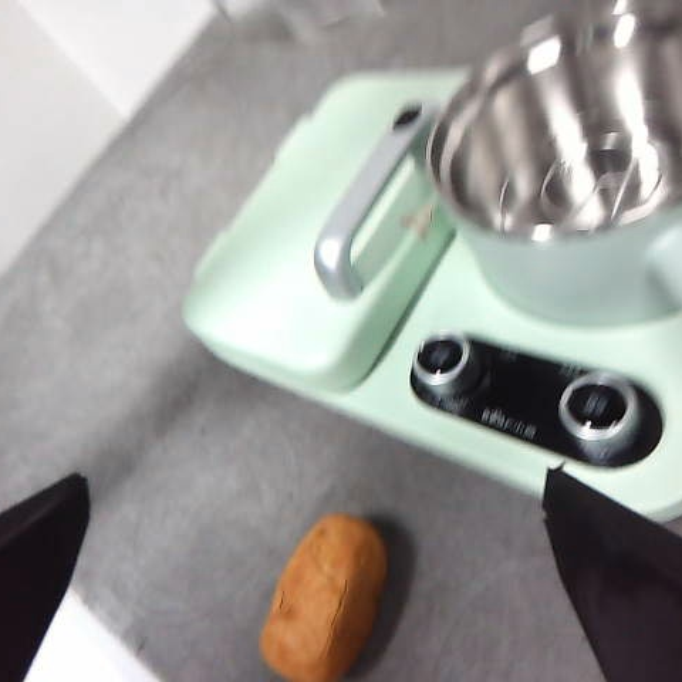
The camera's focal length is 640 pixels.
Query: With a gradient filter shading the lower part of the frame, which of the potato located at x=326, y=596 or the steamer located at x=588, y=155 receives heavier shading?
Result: the potato
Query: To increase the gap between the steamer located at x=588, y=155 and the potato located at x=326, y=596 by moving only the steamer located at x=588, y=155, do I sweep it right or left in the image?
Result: right
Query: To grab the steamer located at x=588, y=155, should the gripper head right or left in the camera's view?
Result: right
